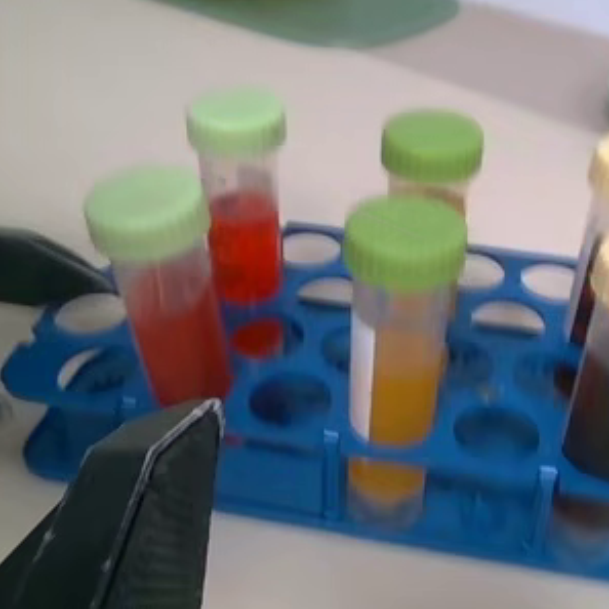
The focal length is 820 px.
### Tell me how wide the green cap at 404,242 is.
3.3 cm

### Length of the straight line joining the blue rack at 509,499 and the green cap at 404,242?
10.0 cm

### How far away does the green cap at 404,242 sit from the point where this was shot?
22.0 cm

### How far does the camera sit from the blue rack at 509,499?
27.2 cm

